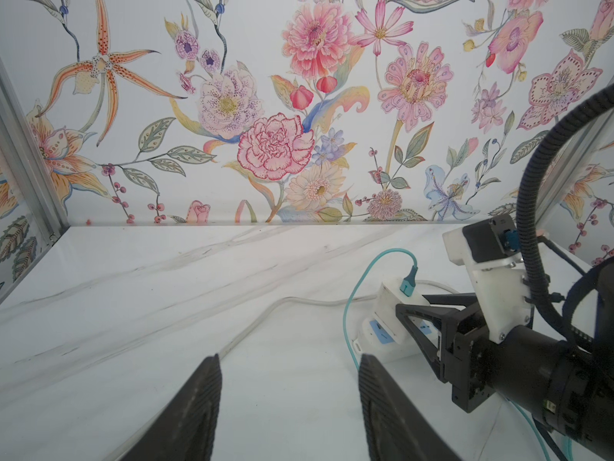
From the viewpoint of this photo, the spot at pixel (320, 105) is 50 cm away.
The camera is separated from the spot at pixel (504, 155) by 67 cm.
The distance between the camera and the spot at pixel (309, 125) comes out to 52 cm.
